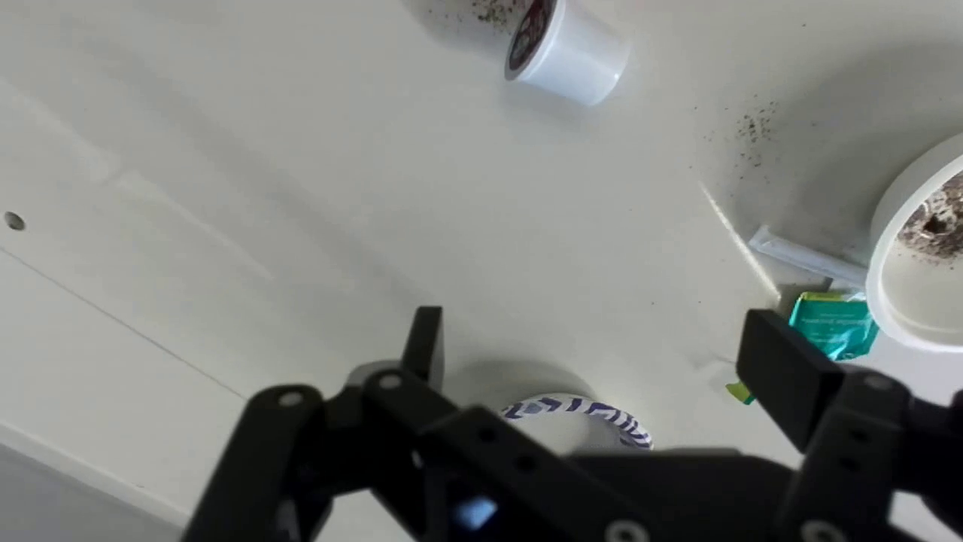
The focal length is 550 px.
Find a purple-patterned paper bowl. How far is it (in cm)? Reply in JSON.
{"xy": [572, 404], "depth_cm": 40.6}
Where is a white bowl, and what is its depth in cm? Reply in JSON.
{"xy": [887, 233], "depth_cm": 29.4}
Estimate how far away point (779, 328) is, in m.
0.141
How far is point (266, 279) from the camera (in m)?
0.395
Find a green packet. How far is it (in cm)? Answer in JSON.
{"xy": [831, 323], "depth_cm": 38.8}
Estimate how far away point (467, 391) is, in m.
0.455
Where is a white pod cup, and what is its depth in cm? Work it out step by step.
Location: (580, 65)
Edge pixels: (517, 31), (624, 67)
Apparent span = sqrt((624 - 517)**2 + (67 - 31)**2) = 113 px
Physical span ~ 5.7 cm
Depth = focal length * physical span / apparent span = 550 * 5.7 / 113 = 27.7 cm
